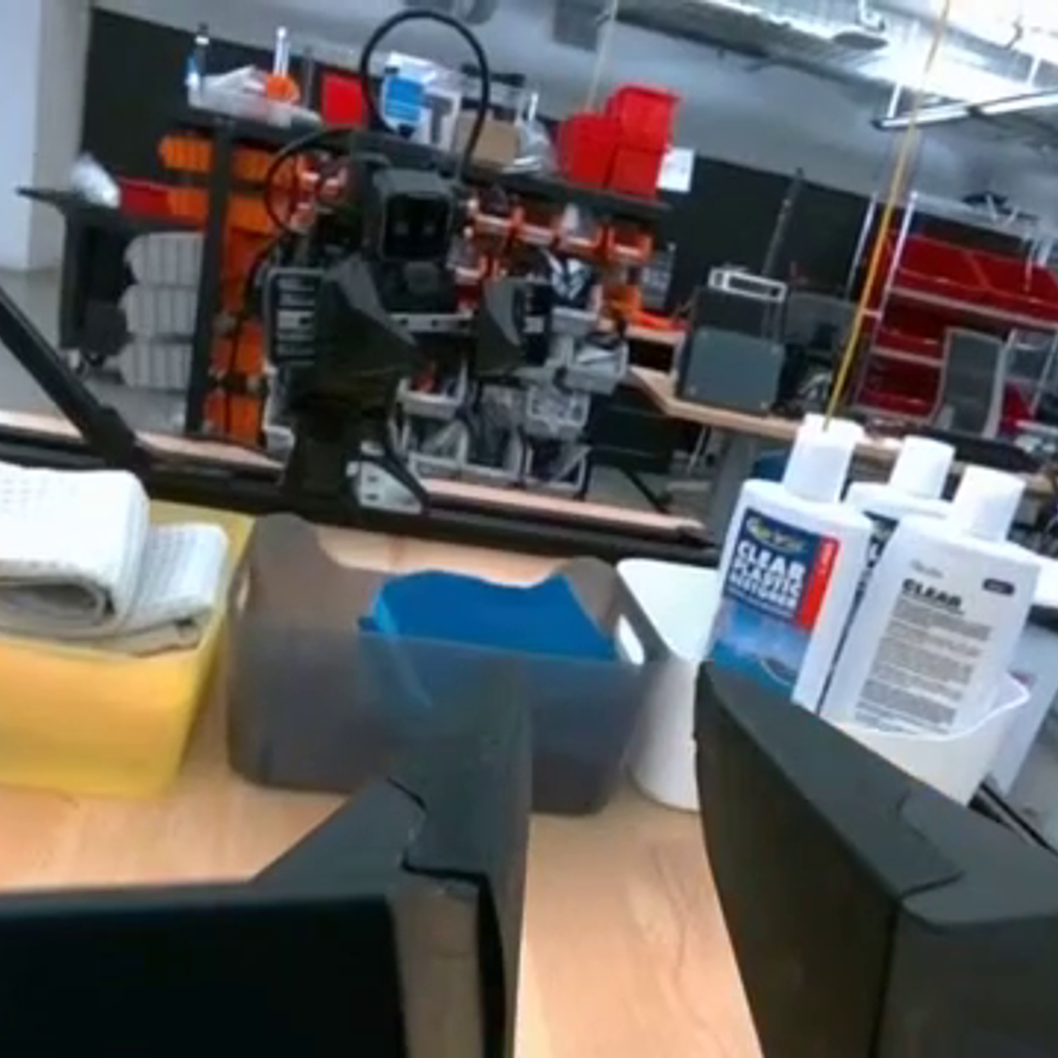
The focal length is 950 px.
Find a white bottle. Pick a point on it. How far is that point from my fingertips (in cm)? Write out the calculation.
Where the fingertips would meet: pixel (623, 697), depth ≈ 10.9 cm
White bottle: pixel (941, 618), depth ≈ 44.8 cm
Forward = object depth - fingertip depth = 44.8 - 10.9 = 33.9 cm
Right of the fingertips ≈ 18.4 cm
Down from the fingertips ≈ 2.1 cm
Total distance = sqrt(forward^2 + right^2 + down^2) = sqrt(33.9^2 + 18.4^2 + 2.1^2) = 38.6 cm
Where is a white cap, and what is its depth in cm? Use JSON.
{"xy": [985, 501], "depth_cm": 44.6}
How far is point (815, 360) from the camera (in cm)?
260.5
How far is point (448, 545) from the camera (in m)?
0.756
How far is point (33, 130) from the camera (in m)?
4.371
